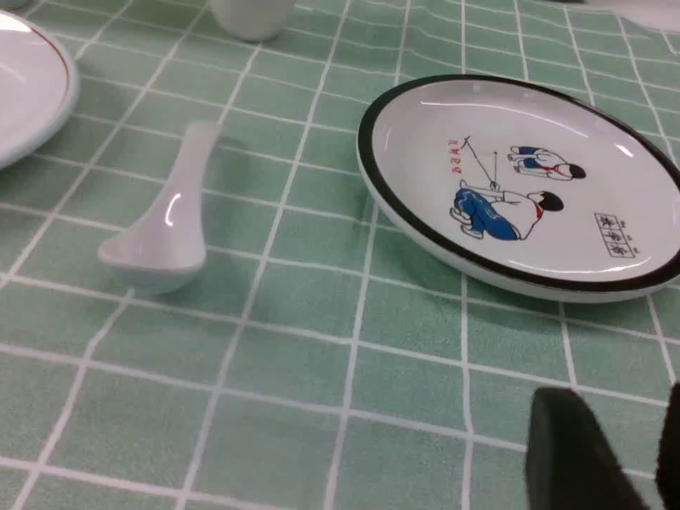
Prompt: What depth would a depth sensor at the camera report for the cartoon plate at (527, 184) (millimetres)?
Response: I'd estimate 371 mm.

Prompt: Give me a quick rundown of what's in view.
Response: A table with a green and white checked cloth holds a white spoon and a dark-rimmed plate with cartoon figures on it. Part of another white dish shows at the left edge, and the bottom of a white container is at the top. Dark gripper fingers poke in at the lower right.

Prompt: Pixel (145, 322) or pixel (551, 144), farther from camera?
Response: Pixel (551, 144), it's more distant.

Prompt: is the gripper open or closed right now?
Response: It looks open, with a gap between the two dark fingers.

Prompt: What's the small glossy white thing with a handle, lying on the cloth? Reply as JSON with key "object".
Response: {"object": "soup spoon"}

